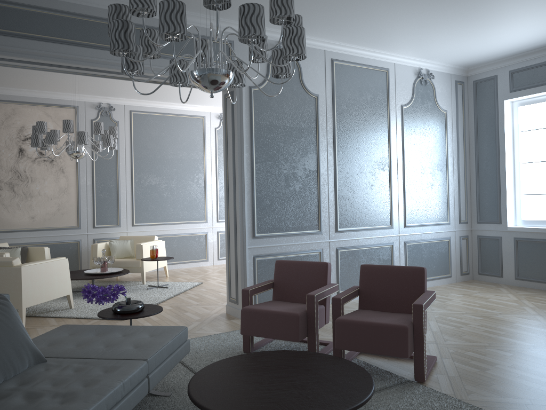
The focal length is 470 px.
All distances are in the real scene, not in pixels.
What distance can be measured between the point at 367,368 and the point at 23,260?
4971mm

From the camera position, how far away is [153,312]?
3.05 m

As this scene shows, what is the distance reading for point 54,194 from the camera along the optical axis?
22.6 feet

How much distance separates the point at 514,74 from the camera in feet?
18.6

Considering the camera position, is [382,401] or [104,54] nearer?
[382,401]

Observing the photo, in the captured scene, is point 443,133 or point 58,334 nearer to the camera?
point 58,334

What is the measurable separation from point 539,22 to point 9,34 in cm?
464

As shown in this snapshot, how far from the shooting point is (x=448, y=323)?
13.4ft

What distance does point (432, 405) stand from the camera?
246cm

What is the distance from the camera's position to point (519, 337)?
3628 mm

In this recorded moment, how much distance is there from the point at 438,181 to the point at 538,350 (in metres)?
2.85

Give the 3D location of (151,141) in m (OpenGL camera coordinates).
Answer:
(-1.97, 0.89, -7.67)

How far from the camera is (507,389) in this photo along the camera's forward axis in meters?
2.66

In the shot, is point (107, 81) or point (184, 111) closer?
point (107, 81)

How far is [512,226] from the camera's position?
5792mm

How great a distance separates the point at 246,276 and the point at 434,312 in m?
1.82

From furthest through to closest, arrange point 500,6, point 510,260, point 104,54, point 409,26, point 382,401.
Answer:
1. point 510,260
2. point 409,26
3. point 500,6
4. point 104,54
5. point 382,401

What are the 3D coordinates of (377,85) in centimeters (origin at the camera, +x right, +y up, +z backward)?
(119, 126, -535)

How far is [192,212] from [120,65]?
4375 mm

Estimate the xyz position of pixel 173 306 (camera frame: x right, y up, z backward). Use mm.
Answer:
(-1058, -1162, -5001)

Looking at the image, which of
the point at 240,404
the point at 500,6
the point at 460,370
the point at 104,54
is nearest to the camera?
the point at 240,404

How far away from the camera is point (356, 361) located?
3142 millimetres

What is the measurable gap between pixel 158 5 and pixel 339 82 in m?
2.04
